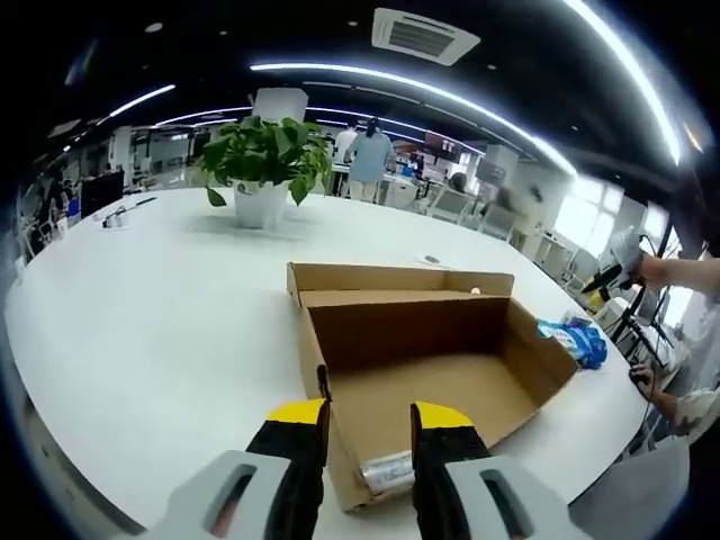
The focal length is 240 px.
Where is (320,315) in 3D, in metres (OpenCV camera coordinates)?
(-0.044, 0.020, 0.207)

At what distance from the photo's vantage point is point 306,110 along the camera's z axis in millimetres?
4498

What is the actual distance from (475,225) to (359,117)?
424.9 centimetres

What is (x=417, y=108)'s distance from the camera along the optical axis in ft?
12.66

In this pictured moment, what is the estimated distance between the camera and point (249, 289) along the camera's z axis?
0.34 meters

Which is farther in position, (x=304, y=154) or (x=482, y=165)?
(x=482, y=165)

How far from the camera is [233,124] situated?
0.39 metres

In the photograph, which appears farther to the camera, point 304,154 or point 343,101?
point 343,101

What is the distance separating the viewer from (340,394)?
0.23m

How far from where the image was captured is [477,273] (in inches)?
14.83

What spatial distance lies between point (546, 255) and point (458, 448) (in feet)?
15.11

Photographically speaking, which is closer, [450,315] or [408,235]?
[450,315]

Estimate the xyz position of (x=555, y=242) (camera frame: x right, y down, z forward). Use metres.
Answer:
(3.271, -0.892, 3.187)

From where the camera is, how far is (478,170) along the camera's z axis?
9.338 feet

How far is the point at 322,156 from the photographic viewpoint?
53.2 centimetres

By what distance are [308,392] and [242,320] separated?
0.15m

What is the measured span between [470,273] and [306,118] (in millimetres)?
6501
